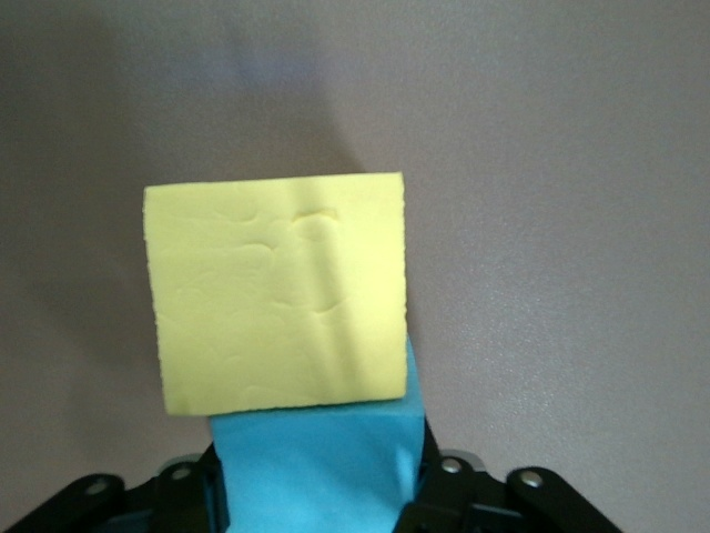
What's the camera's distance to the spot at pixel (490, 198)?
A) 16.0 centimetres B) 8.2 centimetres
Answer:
A
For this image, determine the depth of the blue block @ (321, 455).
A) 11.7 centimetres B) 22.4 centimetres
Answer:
A
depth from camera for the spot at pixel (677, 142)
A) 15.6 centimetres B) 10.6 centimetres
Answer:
A
